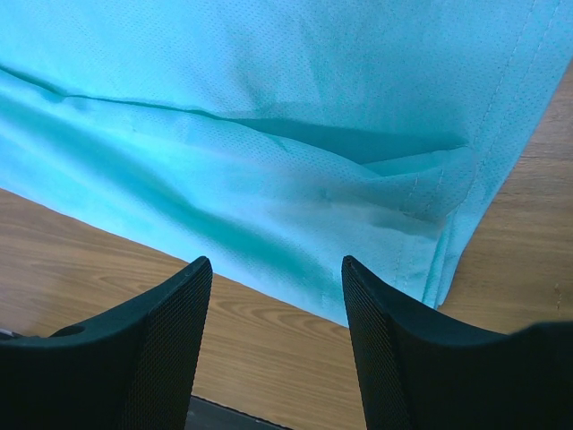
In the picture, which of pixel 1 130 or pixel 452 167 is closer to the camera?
pixel 452 167

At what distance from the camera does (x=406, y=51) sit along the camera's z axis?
0.128 meters

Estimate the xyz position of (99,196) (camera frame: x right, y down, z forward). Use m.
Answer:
(-0.123, -0.013, 0.227)

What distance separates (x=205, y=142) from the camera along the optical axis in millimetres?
175

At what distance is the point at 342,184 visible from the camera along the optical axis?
0.162 meters

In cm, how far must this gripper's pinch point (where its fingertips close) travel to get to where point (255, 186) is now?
5.2

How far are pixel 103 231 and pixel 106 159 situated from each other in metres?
0.085

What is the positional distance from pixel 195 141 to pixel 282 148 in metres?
0.047

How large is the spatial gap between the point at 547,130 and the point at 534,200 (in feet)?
0.099

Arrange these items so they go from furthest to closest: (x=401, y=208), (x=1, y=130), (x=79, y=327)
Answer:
(x=1, y=130), (x=401, y=208), (x=79, y=327)

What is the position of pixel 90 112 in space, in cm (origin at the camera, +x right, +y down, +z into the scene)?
(-11.0, -5.8, 19.3)

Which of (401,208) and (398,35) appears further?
(401,208)

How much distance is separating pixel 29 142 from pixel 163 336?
20.0 cm

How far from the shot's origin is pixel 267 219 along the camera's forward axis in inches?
7.71

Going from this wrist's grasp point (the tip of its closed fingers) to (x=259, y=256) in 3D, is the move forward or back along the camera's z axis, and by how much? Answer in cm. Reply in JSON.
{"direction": "forward", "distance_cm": 5.8}

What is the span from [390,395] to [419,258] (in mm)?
106

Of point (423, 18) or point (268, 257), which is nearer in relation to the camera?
point (423, 18)

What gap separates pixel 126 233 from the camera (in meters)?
0.236

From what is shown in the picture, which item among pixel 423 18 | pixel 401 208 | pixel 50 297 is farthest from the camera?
pixel 50 297

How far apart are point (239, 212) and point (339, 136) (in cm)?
7.5

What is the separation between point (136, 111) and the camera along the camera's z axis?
183 millimetres

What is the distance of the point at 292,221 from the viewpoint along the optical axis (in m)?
0.191

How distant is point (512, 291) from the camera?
0.172 metres

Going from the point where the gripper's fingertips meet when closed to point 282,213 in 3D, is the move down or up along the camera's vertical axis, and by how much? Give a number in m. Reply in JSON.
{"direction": "up", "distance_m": 0.021}

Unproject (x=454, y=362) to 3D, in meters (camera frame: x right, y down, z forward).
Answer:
(0.023, 0.020, 0.048)

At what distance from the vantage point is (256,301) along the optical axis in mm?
253

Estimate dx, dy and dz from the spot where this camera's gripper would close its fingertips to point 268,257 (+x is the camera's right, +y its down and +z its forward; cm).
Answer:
(-0.6, 0.4, 5.7)
